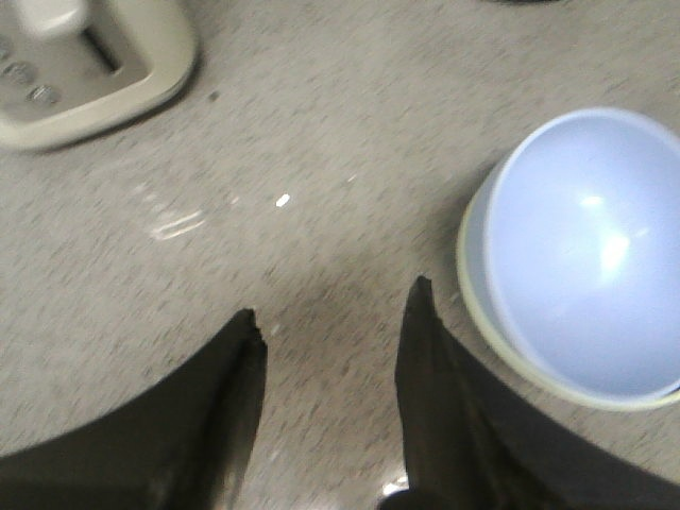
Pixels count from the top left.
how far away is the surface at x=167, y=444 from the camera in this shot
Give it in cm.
6.1 centimetres or so.
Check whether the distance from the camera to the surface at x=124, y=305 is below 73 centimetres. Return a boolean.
true
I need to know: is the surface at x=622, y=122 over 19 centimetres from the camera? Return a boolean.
true
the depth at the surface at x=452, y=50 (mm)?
Its depth is about 356 millimetres.
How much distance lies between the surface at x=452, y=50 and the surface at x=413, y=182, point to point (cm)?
About 10.1 centimetres.
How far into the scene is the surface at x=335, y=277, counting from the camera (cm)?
30.8 centimetres from the camera.
